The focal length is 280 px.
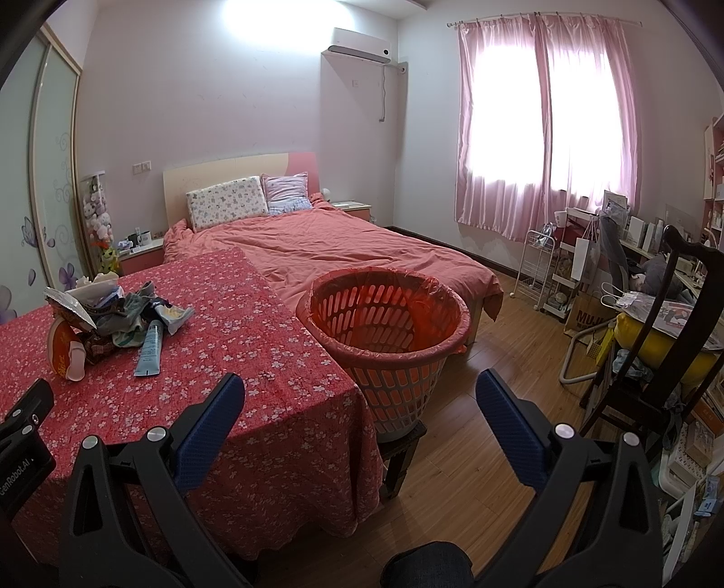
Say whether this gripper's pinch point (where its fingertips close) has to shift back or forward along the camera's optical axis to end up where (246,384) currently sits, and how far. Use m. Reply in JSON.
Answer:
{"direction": "forward", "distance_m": 0.121}

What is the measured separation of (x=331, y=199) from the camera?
8.901 ft

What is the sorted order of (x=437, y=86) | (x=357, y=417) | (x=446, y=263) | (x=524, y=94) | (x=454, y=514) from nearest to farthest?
(x=357, y=417) → (x=454, y=514) → (x=446, y=263) → (x=524, y=94) → (x=437, y=86)

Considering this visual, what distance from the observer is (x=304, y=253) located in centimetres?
133.7

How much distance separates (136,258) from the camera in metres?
1.53

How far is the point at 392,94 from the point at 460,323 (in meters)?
3.20

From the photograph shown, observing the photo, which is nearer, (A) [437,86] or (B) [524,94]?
(B) [524,94]

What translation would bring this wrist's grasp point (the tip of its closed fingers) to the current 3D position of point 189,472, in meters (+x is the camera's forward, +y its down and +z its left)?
(-0.072, 0.015, 0.052)

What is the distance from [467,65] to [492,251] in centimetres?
181.6

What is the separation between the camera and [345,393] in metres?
0.25

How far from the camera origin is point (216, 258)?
579 mm

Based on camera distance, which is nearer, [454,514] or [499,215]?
[454,514]

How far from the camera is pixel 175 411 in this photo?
205 mm

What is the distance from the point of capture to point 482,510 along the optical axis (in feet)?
2.00

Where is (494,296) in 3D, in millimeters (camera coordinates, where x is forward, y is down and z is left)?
(1233, 9, -629)

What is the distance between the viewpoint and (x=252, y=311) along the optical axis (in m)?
0.38

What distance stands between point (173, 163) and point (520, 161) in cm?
279.7

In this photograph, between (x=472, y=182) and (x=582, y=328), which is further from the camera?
(x=472, y=182)

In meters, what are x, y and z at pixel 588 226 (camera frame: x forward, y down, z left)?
(1.280, -0.428, -1.404)

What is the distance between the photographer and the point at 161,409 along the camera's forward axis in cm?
20.2

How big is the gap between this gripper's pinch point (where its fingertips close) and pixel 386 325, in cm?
43.8

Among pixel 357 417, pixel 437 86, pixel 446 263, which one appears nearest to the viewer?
pixel 357 417

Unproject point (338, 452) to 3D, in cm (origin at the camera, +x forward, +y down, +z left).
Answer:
(27.8, 17.7, 2.7)

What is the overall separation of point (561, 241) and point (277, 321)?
5.984 ft

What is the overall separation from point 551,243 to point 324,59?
2.61m

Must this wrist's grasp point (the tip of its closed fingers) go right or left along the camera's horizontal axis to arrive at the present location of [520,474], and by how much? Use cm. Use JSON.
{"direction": "right", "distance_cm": 4.9}

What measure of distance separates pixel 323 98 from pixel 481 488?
9.973ft
